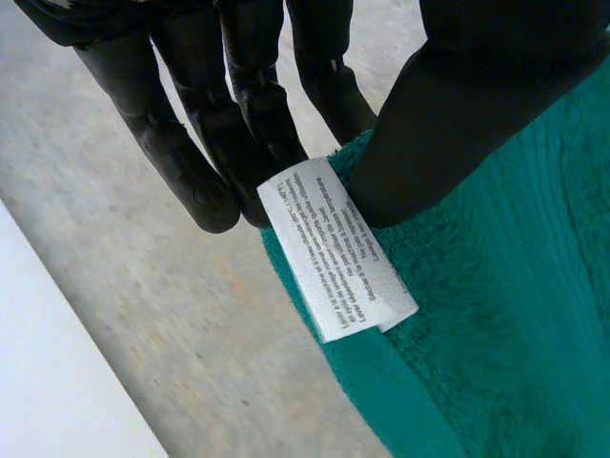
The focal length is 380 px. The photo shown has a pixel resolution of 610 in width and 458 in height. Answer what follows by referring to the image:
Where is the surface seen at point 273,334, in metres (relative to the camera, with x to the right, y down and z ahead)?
(-0.046, 0.142, 0.521)

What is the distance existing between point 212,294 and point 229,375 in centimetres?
11.6

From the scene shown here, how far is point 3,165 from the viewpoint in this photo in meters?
0.649

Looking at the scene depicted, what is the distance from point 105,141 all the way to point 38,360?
34.2 centimetres

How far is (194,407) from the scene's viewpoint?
1.726 ft

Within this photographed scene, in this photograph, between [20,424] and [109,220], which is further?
[109,220]

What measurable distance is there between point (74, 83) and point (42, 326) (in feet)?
1.346

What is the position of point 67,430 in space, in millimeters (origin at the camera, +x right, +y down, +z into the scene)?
(-295, 245, 458)

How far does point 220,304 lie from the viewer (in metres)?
0.539

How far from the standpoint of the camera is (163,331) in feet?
1.806

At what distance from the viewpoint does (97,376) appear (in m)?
0.536

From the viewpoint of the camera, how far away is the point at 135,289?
22.35 inches

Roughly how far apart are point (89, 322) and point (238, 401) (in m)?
0.267

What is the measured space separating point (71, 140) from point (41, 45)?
0.674ft

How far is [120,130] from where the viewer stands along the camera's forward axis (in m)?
0.609

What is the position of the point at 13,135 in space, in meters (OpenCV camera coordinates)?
(-0.516, -0.170, 0.654)

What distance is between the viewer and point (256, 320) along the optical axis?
1.728ft

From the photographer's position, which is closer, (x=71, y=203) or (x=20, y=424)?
(x=20, y=424)

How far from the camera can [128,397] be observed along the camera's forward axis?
1.785 feet

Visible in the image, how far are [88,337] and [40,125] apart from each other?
379mm
